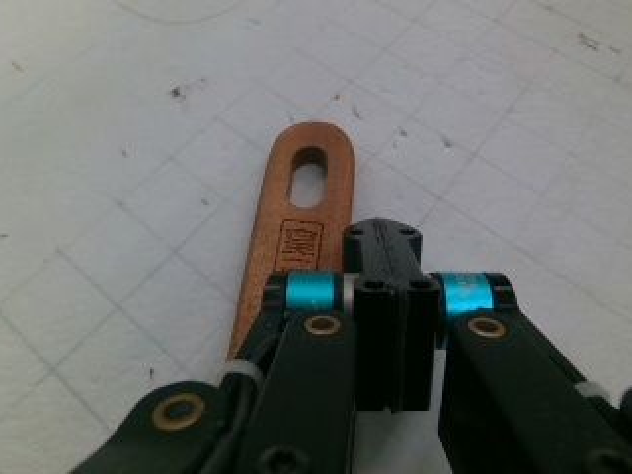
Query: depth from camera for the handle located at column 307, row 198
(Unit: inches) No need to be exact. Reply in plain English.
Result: Looks like 5 inches.
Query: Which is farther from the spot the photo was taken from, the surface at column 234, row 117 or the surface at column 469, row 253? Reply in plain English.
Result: The surface at column 234, row 117 is the more distant one.
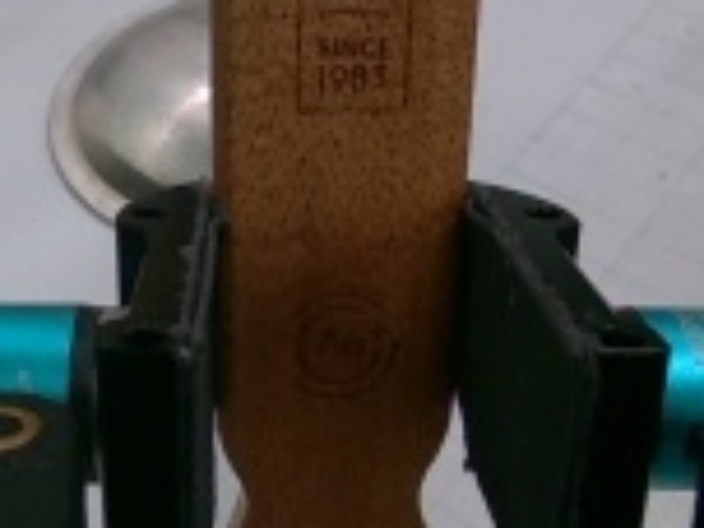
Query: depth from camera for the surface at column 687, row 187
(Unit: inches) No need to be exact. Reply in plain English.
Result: Looks like 14 inches.
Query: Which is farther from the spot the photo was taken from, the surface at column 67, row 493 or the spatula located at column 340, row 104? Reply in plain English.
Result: The spatula located at column 340, row 104 is the more distant one.
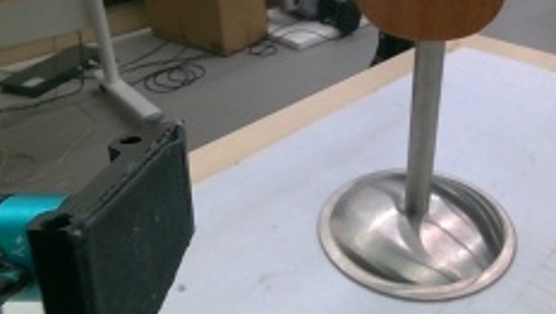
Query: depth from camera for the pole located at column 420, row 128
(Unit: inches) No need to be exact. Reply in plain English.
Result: Looks like 13 inches.
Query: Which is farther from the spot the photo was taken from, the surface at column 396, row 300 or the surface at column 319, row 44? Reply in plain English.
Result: The surface at column 319, row 44 is the more distant one.
